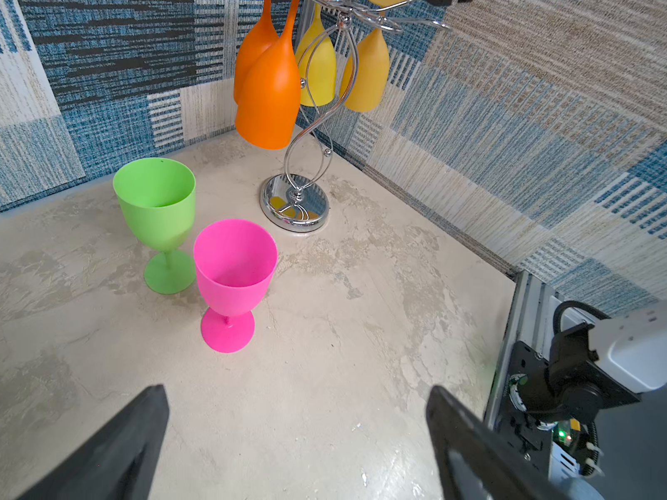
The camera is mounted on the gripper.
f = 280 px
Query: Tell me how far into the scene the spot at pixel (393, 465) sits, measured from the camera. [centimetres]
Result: Its depth is about 37.1 centimetres.
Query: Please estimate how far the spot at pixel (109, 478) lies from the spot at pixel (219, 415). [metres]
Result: Just about 0.308 metres.
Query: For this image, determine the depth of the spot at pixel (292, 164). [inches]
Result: Close to 26.4 inches.
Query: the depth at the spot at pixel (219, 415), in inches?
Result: The spot at pixel (219, 415) sits about 12.9 inches away.
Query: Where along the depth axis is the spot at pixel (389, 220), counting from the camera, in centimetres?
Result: 66.6 centimetres or so.
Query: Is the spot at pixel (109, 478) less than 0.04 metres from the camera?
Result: no
